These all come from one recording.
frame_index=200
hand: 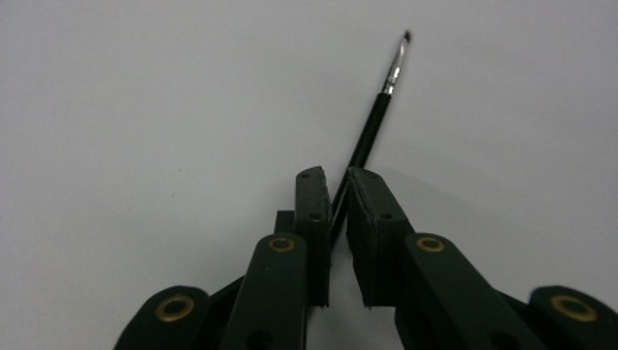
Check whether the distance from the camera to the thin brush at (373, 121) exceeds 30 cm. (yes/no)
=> no
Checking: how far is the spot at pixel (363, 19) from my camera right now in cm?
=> 14.2 cm
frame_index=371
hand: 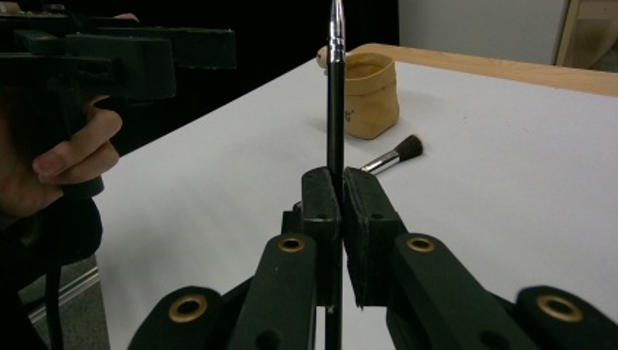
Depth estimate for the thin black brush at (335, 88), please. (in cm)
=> 8.7 cm
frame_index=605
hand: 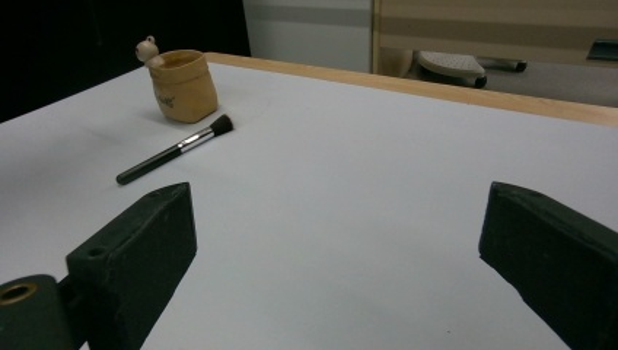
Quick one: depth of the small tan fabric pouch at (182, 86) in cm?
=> 39.6 cm
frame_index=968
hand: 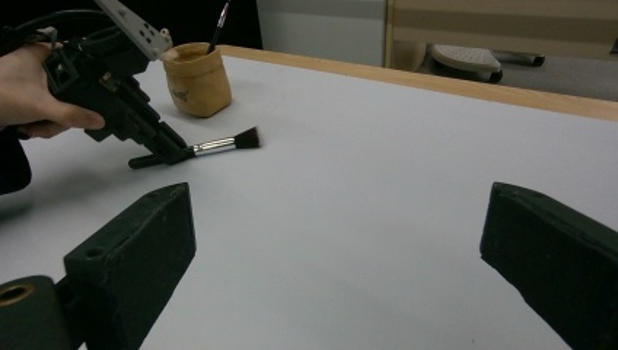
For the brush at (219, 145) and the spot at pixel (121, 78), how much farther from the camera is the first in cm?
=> 7.4 cm
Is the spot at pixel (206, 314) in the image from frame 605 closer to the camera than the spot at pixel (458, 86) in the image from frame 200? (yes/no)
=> no
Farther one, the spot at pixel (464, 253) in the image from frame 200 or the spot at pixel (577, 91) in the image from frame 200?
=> the spot at pixel (577, 91) in the image from frame 200
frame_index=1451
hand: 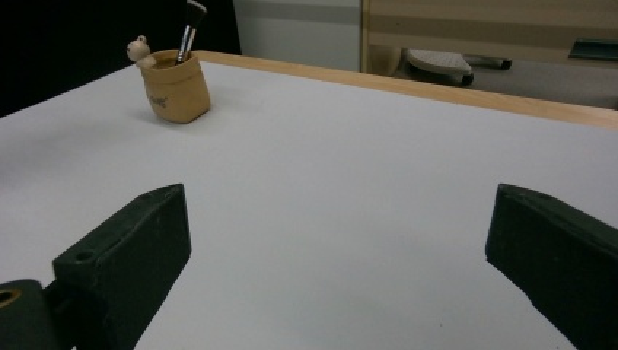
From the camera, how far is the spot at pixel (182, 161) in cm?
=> 35.9 cm
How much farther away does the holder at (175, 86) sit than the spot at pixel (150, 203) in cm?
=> 31.7 cm
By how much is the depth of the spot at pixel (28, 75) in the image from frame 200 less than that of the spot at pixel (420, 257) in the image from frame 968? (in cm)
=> 9.8 cm
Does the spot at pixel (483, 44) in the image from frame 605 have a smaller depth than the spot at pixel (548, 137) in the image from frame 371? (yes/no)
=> no
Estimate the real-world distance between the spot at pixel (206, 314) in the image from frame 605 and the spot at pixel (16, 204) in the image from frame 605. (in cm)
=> 26.4 cm
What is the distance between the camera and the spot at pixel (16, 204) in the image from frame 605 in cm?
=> 32.3 cm
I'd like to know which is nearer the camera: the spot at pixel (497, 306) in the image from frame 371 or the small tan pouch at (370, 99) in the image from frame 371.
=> the spot at pixel (497, 306) in the image from frame 371
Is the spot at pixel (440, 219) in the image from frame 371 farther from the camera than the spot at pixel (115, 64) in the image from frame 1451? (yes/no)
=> no
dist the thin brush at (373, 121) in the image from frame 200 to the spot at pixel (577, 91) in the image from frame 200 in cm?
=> 8.7 cm
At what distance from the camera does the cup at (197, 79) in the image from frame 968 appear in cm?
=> 39.1 cm
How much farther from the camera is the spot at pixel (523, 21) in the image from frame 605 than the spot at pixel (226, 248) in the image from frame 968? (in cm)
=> 89.8 cm
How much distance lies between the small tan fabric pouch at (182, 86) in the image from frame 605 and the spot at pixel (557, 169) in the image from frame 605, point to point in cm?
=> 41.5 cm
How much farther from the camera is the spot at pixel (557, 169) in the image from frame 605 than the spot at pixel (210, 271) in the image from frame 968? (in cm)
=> 5.4 cm
